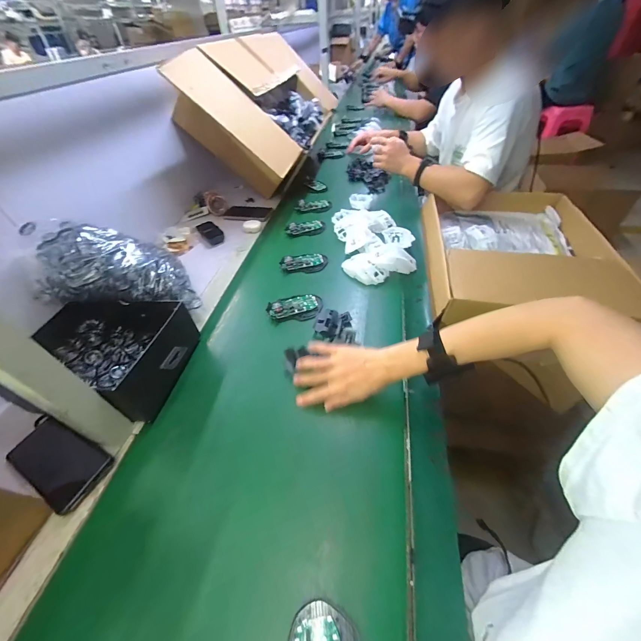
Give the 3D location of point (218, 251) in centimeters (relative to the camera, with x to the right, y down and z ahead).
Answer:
(-28.9, -19.6, 82.7)

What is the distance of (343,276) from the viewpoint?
0.703 m

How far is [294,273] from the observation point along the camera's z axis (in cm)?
72.1

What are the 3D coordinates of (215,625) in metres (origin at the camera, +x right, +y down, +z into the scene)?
(-0.136, 0.394, 0.377)

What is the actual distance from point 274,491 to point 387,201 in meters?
0.907

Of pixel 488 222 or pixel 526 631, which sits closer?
pixel 526 631

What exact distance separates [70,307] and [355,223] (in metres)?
0.666

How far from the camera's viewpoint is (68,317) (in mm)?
544

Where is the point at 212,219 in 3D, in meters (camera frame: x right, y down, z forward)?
(-0.354, -0.332, 0.954)

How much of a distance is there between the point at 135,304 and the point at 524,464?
1078 mm

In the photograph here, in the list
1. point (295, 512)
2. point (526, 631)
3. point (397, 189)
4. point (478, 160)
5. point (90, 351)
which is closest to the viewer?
point (526, 631)

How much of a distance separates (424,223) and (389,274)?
29.5 centimetres

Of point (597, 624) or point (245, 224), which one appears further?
point (245, 224)

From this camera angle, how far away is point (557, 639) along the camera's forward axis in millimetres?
194

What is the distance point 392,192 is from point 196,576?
1.112 m

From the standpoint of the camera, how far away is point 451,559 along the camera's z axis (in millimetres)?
333

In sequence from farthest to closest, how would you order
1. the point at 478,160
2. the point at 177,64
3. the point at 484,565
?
1. the point at 478,160
2. the point at 177,64
3. the point at 484,565

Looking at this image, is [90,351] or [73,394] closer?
[73,394]

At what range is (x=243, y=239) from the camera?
2.795 feet

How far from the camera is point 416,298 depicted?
0.626 meters

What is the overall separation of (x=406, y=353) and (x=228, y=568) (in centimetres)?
39.7

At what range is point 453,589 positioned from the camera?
318mm

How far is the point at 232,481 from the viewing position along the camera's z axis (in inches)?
18.39
